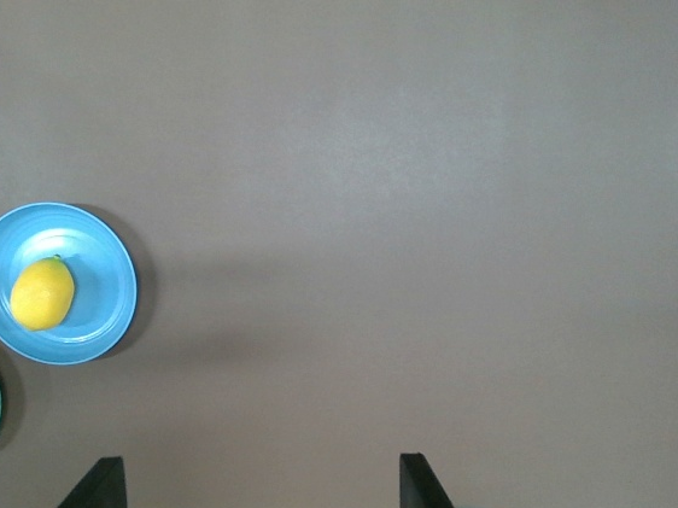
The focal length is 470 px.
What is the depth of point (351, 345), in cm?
58.8
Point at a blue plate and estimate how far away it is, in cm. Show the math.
Position in the image: (104, 260)
Edge pixels: (55, 203), (55, 365)
Apparent size = 365 - 203 = 162 px
Physical size ~ 19.6 cm
Depth = focal length * physical size / apparent size = 470 * 19.6 / 162 = 56.9 cm
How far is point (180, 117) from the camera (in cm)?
54.6
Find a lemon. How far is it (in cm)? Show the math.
Position in the image: (42, 292)
Edge pixels: (17, 321), (68, 270)
Apparent size = sqrt((68 - 17)**2 + (321 - 270)**2) = 72 px
Physical size ~ 7.8 cm
Depth = focal length * physical size / apparent size = 470 * 7.8 / 72 = 50.9 cm
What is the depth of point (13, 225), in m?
0.548
